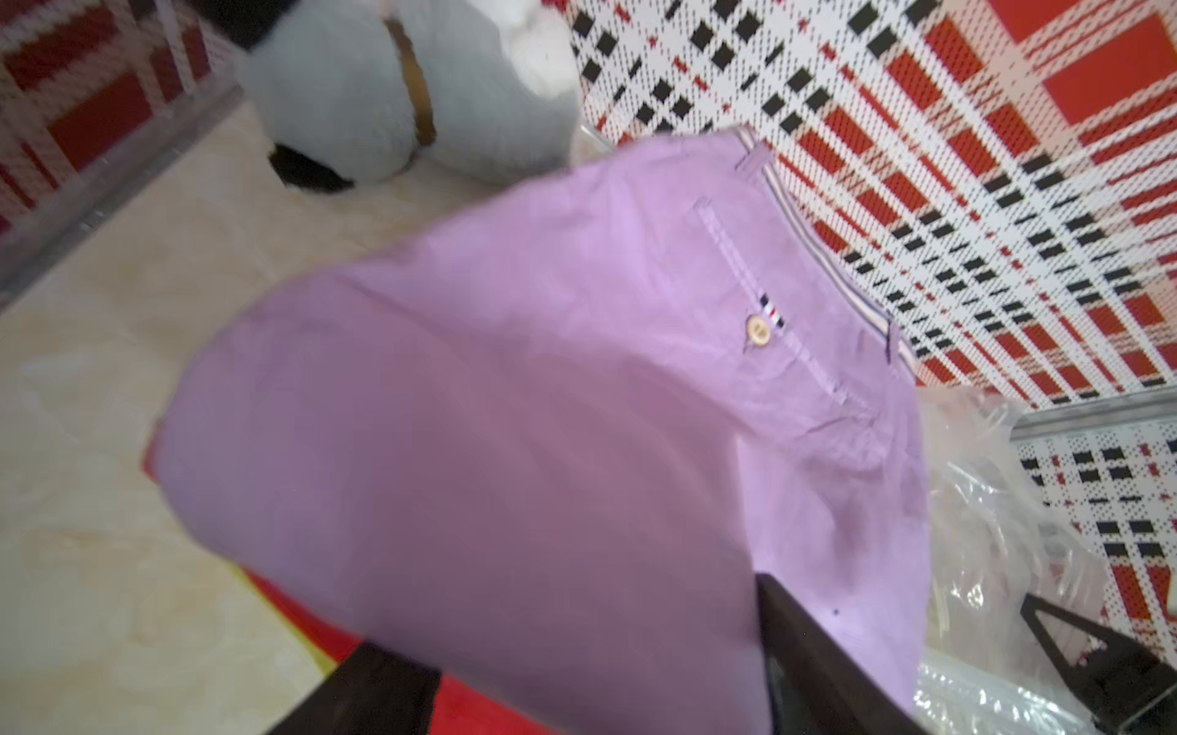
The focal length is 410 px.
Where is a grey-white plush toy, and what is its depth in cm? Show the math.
Pixel: (374, 82)
Edge pixels: (246, 95), (578, 95)
Apparent size = 578 − 246 = 332 px
Physical size ≈ 22.7 cm
Depth = focal length × physical size ÷ apparent size = 410 × 22.7 ÷ 332 = 28.0 cm
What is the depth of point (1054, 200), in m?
0.480
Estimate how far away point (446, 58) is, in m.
0.293
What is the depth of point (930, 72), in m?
0.413
